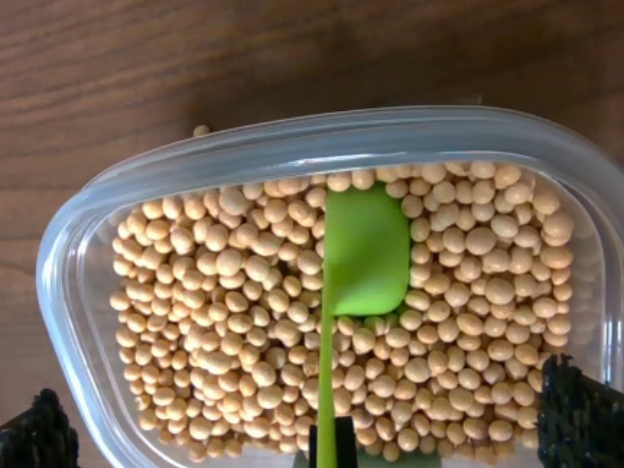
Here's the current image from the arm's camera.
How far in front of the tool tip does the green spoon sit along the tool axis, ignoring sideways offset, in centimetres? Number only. 4.6
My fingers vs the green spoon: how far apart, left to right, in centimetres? right 2.2
